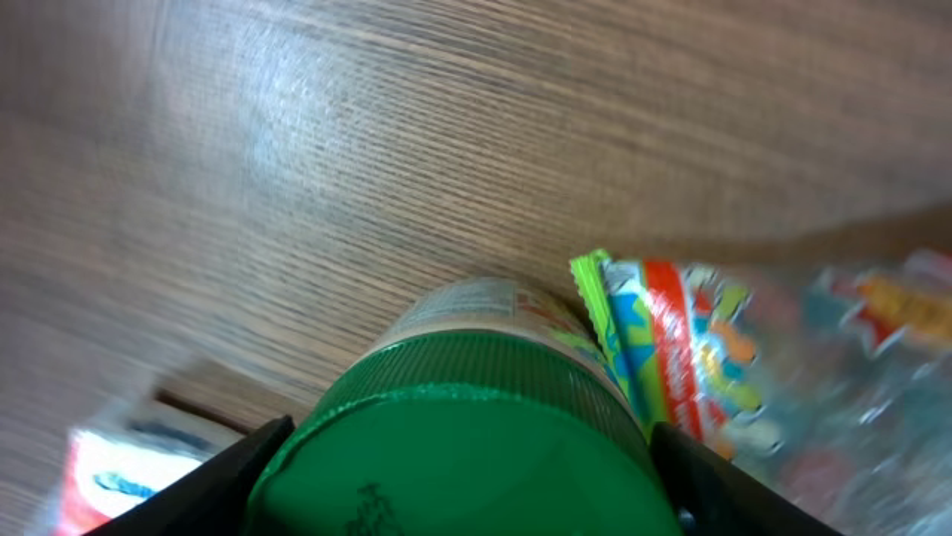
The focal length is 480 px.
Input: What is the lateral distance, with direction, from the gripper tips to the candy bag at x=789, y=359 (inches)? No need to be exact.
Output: 3 to the right
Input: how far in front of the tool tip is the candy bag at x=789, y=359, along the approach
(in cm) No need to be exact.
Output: 2
